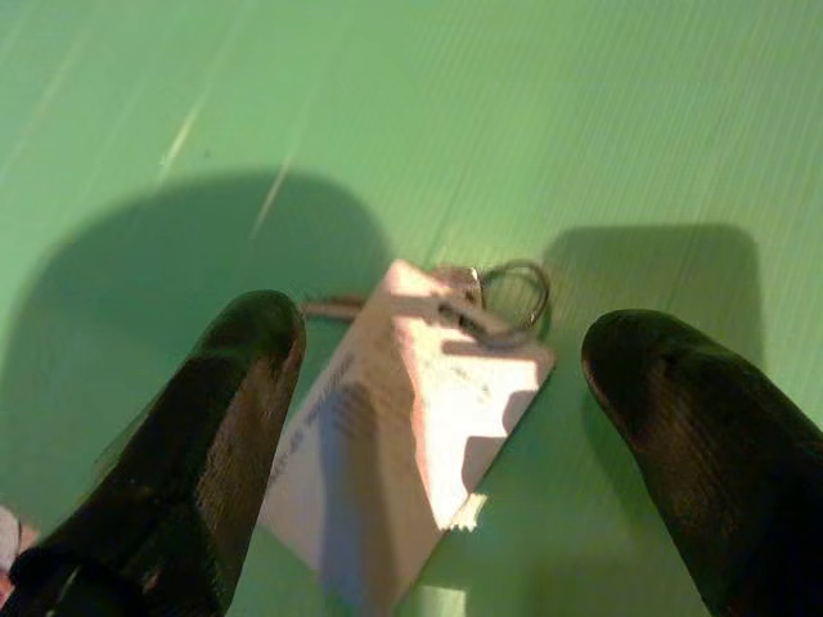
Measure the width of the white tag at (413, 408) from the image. I'd estimate 4.4 centimeters.
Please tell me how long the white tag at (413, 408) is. 6.8 centimeters.
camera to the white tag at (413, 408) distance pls Roughly 11.6 centimeters from the viewpoint.
